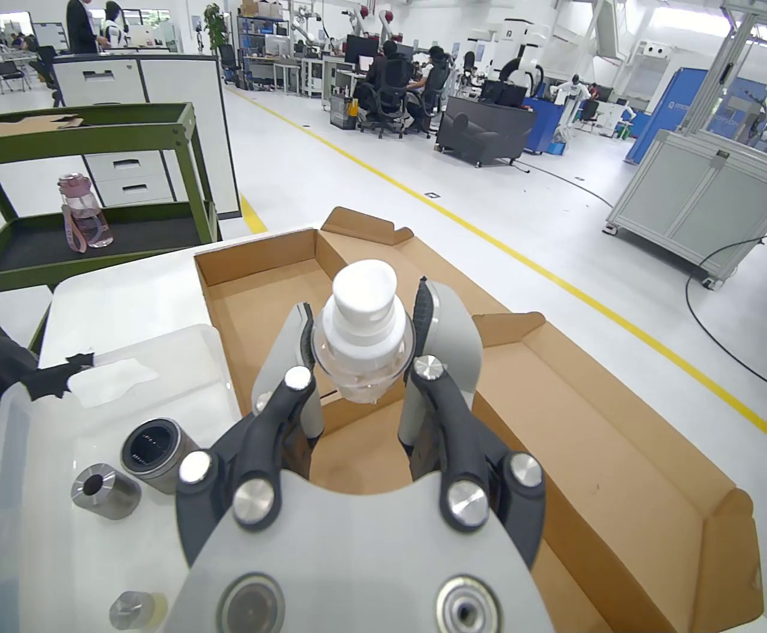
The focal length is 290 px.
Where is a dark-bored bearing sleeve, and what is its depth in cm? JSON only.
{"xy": [155, 446], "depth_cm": 27.0}
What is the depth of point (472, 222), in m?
2.241
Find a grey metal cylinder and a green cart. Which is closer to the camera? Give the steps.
Grey metal cylinder: pixel (104, 488), depth: about 23.4 cm
Green cart: pixel (104, 141), depth: about 59.6 cm
Depths: 23.4 < 59.6
Closer to the camera: grey metal cylinder
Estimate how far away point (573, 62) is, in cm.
508.3
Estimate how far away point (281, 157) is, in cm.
296.0
